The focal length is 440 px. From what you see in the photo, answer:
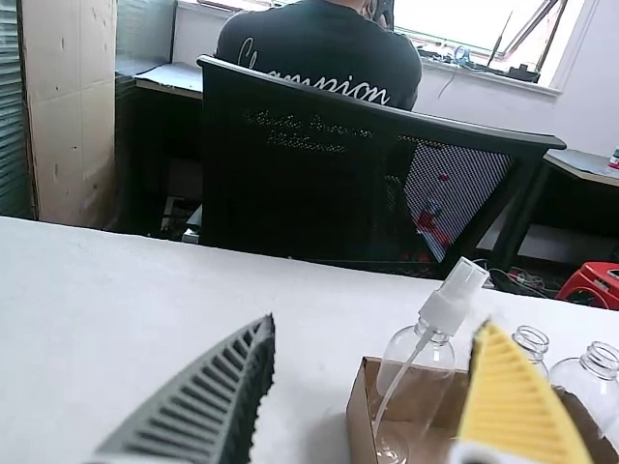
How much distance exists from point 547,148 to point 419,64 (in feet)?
1.53

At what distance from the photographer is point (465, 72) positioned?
216.4 centimetres

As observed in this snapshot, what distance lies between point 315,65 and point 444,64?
1.53 m

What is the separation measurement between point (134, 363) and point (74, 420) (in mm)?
58

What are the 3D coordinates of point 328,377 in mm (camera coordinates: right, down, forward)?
(14, 116, 349)

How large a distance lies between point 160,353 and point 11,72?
80.3 cm

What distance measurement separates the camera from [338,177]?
23.28 inches

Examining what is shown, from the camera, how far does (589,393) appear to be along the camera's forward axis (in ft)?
0.83

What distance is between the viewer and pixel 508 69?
89.48 inches

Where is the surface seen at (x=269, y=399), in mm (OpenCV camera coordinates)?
(-30, 122, 318)

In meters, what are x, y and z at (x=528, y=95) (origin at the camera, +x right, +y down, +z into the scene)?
(1.091, -0.691, 2.198)

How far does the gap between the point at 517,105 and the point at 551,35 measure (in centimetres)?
42.1

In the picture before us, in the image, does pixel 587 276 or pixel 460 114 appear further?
pixel 460 114

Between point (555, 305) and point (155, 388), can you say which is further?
point (555, 305)

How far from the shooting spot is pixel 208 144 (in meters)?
0.61

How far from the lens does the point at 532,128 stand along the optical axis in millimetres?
2242

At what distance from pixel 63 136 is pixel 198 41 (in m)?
1.12

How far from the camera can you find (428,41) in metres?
2.32

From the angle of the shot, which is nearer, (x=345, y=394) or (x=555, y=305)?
(x=345, y=394)

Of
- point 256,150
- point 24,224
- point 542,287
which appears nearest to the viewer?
point 24,224

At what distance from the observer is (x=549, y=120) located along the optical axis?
2228 millimetres

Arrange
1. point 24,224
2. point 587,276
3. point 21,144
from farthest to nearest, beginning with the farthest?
point 587,276 > point 21,144 > point 24,224

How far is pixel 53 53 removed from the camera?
38.24 inches
